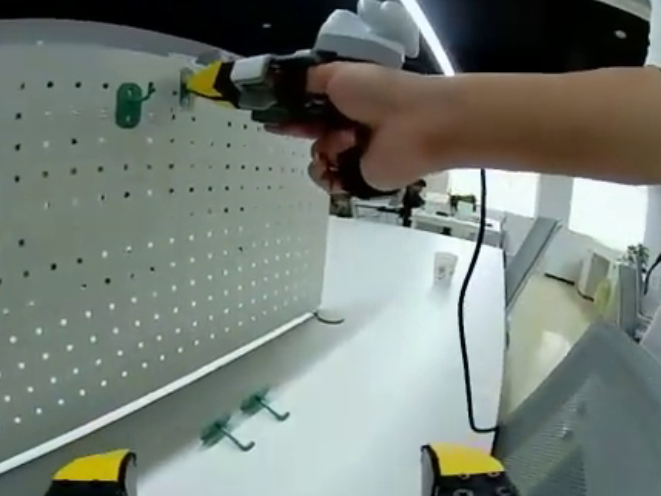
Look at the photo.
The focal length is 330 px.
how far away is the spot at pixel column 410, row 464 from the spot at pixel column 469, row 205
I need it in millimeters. They're about 4022 mm apart.
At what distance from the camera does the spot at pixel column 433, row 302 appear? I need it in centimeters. The spot at pixel column 433, row 302 sits about 73.7 cm away.
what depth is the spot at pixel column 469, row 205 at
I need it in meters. About 3.838 m from the camera.
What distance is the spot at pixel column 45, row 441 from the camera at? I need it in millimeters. Around 177 mm.
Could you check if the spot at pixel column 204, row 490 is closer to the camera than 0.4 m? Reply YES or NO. YES
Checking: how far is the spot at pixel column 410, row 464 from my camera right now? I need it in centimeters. Approximately 26.1 cm.
